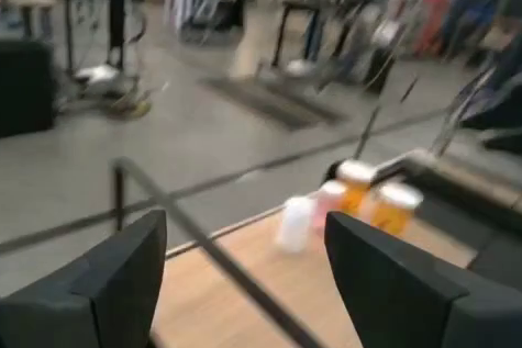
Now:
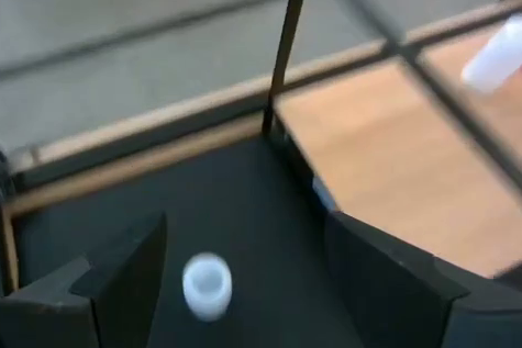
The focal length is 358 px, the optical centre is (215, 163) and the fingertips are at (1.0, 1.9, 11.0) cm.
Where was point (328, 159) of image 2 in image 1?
[176, 325]
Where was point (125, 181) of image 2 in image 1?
out of view
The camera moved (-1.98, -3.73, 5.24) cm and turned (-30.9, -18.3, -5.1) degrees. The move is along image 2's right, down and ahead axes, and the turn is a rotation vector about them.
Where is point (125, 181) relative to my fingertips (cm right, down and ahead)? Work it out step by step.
Same point in image 1: out of view, so can't triangulate
Estimated depth ≈ 32.4 cm
Right of the camera = (x - centre x) × depth / focal length = (125 - 215) × 32.4 / 358 = -8.1 cm
Down from the camera = (y - centre y) × depth / focal length = (181 - 163) × 32.4 / 358 = 1.6 cm
Offset = (right, down, depth) - fingertips = (-8.1, 1.6, 32.4) - (1.0, 1.9, 11.0) = (-9.1, -0.3, 21.4) cm
Would closing now pinch that exact spot? no
